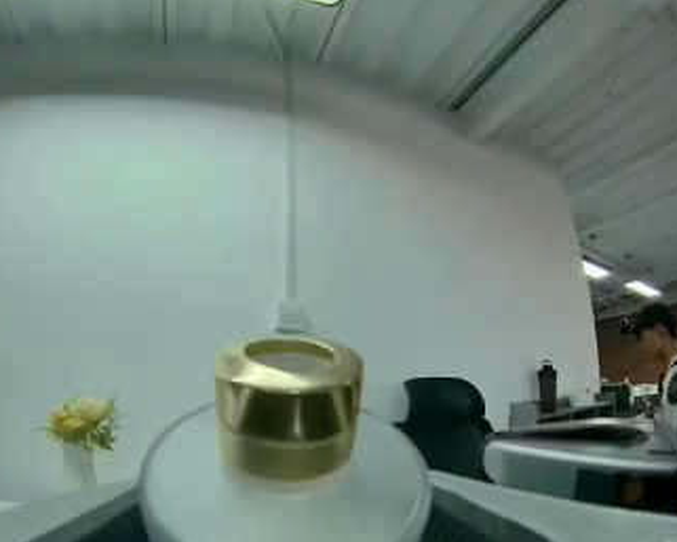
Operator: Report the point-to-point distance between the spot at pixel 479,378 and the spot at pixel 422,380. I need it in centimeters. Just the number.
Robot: 36.4
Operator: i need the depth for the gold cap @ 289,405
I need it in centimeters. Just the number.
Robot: 5.2
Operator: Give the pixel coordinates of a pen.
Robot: not visible
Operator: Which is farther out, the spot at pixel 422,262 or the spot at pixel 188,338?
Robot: spot at pixel 422,262
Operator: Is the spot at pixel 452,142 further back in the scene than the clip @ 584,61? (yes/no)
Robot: not in the image
